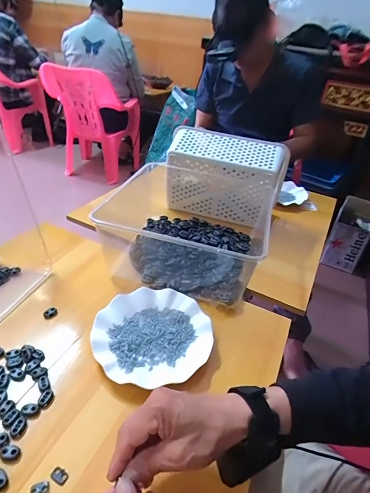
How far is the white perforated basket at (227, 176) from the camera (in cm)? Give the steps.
Endpoints: (166, 161), (281, 187)
Real size ≈ 30.2 cm
Size in the image = √((281 − 166)² + (187 − 161)²) = 118 px
Focal length ≈ 310 px
Depth = focal length × real size / size in the image = 310 × 30.2 / 118 = 79.3 cm
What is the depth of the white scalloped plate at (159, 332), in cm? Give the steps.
Endpoints: (89, 338), (213, 338)
Real size ≈ 19.8 cm
Size in the image = 213 − 89 = 124 px
Depth = focal length × real size / size in the image = 310 × 19.8 / 124 = 49.5 cm
